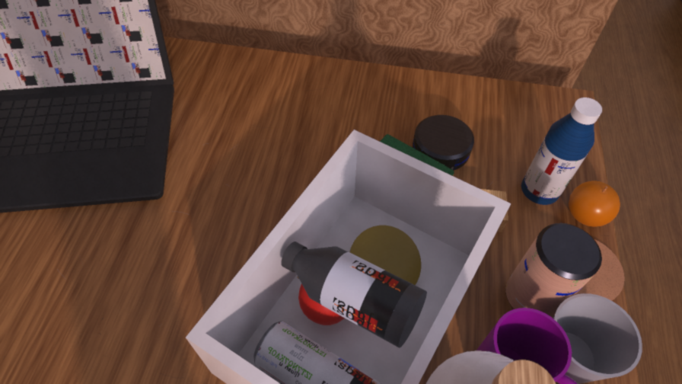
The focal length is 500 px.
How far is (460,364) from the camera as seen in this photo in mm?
323

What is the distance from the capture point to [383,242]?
24.14 inches

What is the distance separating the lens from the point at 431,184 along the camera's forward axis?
0.580 m

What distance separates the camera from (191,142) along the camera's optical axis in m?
0.749

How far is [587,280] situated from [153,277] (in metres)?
0.497

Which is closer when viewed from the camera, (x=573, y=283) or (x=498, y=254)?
(x=573, y=283)

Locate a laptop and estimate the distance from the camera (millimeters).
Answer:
[82, 103], 775 millimeters

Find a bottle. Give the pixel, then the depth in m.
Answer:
(358, 290), 0.476 m

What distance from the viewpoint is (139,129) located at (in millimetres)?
746

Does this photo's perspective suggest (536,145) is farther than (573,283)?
Yes

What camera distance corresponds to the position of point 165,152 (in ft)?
2.379

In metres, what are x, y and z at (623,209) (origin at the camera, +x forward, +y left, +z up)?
(1.747, -0.979, -0.062)

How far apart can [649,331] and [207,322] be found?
4.916 feet

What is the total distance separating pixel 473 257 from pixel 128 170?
482 mm

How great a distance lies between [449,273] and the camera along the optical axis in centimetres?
63.0

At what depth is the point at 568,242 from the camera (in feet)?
1.707

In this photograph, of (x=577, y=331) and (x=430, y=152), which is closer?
(x=577, y=331)

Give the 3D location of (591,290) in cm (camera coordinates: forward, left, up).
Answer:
(61.7, -30.8, -12.1)

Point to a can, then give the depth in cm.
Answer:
(553, 268), 50.5 cm

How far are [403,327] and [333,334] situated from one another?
0.486 ft
